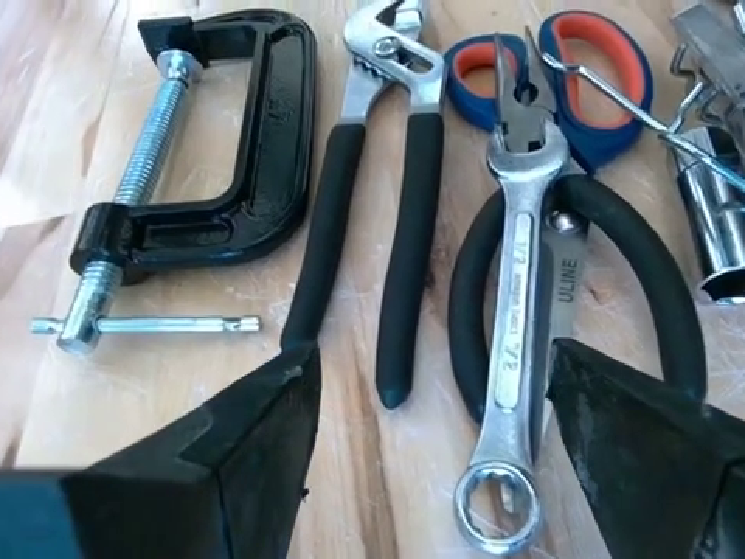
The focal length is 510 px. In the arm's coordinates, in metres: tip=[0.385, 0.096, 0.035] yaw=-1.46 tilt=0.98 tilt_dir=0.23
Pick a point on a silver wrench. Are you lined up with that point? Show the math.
Silver wrench: pixel (508, 357)
Spot straight below the gripper: (454, 427)
Error right in the image ≈ 0.017 m
Error up in the image ≈ 0.013 m
Image right, in the arm's axes = (cos(yaw), sin(yaw)) = (cos(-1.46), sin(-1.46)) = (0.111, -0.994)
Image up, in the arm's axes = (-sin(yaw), cos(yaw)) = (0.994, 0.111)
Move = error right × image right + error up × image up = 0.017 × (0.111, -0.994) + 0.013 × (0.994, 0.111) = (0.015, -0.015) m
Goal = tip + move = (0.385, 0.096) + (0.015, -0.015) = (0.400, 0.081) m
Distance to move = √(0.015² + (-0.015)²) = 0.021 m
Lined up (within 0.02 m)? 0.021 ≥ 0.02, so no
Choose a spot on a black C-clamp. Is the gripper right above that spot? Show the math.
Black C-clamp: pixel (278, 137)
Spot straight below the gripper: (454, 427)
Error right in the image ≈ -0.061 m
Error up in the image ≈ 0.117 m
Image right, in the arm's axes = (cos(yaw), sin(yaw)) = (cos(-1.46), sin(-1.46)) = (0.111, -0.994)
Image up, in the arm's axes = (-sin(yaw), cos(yaw)) = (0.994, 0.111)
Move = error right × image right + error up × image up = -0.061 × (0.111, -0.994) + 0.117 × (0.994, 0.111) = (0.110, 0.074) m
Goal = tip + move = (0.385, 0.096) + (0.110, 0.074) = (0.495, 0.170) m
Distance to move = √(0.110² + 0.074²) = 0.133 m
Lined up (within 0.02 m)? 0.133 ≥ 0.02, so no
